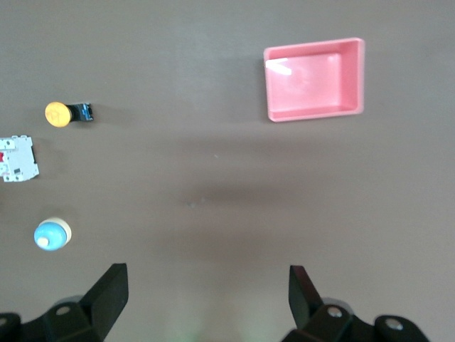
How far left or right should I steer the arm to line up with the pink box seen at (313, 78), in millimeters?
right by 163 mm
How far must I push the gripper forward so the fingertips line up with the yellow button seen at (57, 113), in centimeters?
28.5 cm
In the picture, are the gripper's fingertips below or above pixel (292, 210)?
below
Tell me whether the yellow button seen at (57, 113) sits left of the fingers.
yes
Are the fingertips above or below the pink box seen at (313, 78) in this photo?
below
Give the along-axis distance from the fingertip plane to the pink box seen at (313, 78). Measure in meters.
0.341 m
